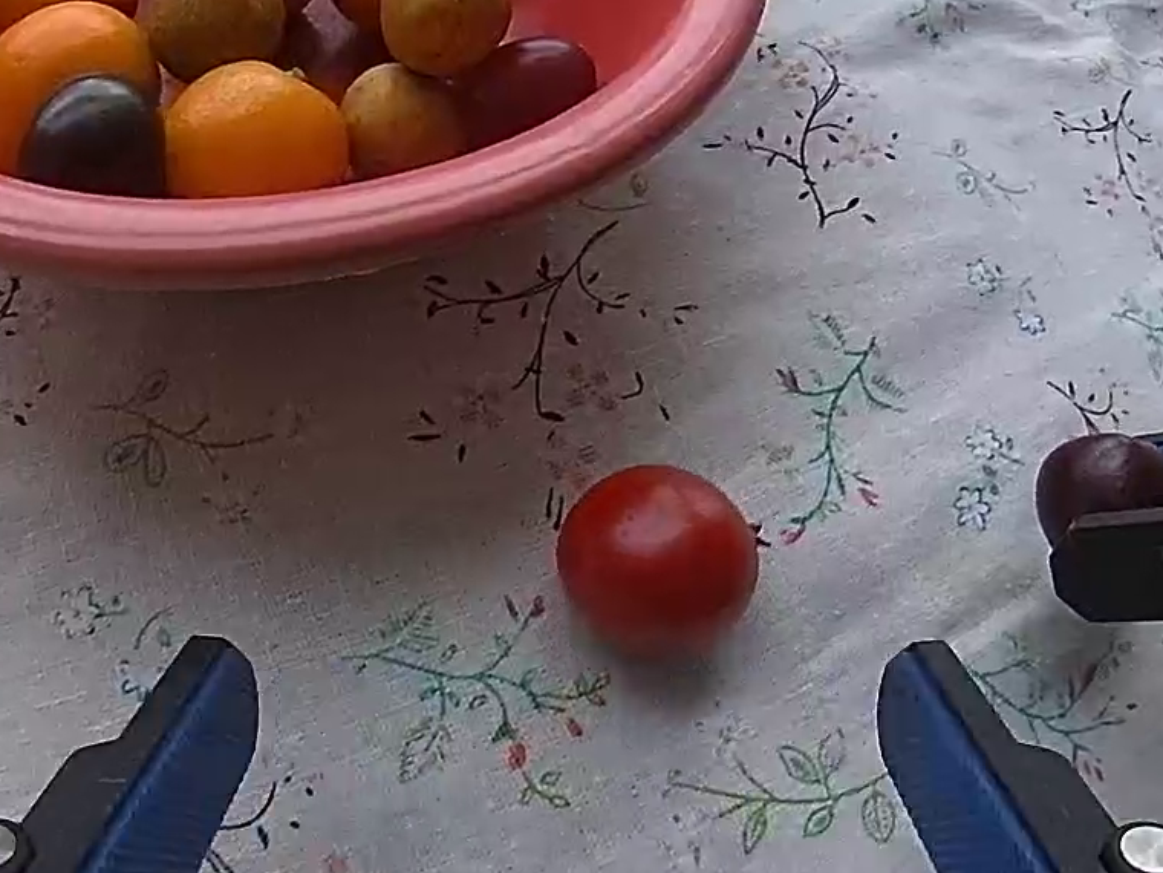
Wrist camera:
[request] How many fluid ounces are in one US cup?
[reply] 8 fluid ounces
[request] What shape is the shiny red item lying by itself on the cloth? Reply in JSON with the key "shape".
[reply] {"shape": "round"}
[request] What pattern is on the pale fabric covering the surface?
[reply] Sprigs with leaves and flowers
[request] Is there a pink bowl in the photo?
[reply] Yes, there is a pink bowl at the top left.
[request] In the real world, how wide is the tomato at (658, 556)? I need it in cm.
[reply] 3
